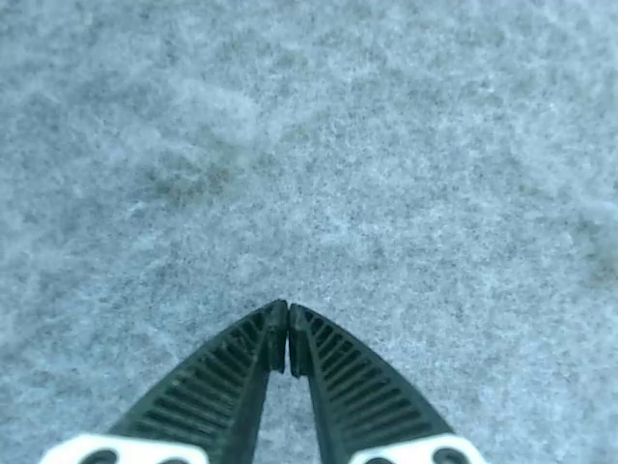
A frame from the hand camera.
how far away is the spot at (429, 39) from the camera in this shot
Approximately 5.8 inches
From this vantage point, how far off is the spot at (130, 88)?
Approximately 5.8 inches
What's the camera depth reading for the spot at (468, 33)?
Approximately 5.8 inches
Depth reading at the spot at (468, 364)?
Approximately 5.2 inches
